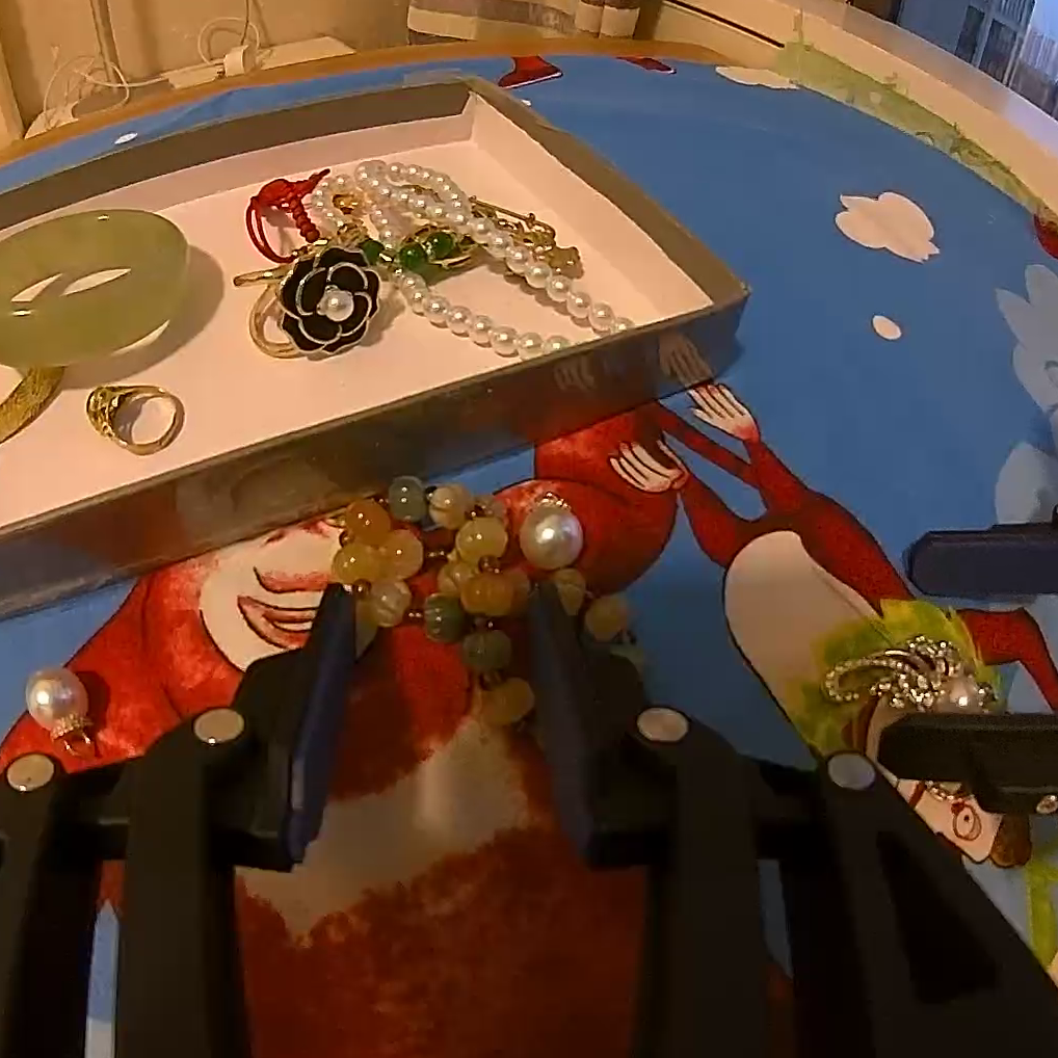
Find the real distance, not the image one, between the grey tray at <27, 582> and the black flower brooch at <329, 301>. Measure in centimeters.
Approximately 10.0 centimeters.
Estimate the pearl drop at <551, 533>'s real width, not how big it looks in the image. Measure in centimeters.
It measures about 1.4 centimeters.
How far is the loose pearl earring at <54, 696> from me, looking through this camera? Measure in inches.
Roughly 4.1 inches.
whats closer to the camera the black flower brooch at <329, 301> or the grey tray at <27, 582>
Should be the grey tray.
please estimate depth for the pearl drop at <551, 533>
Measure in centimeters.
It's about 13.1 centimeters away.
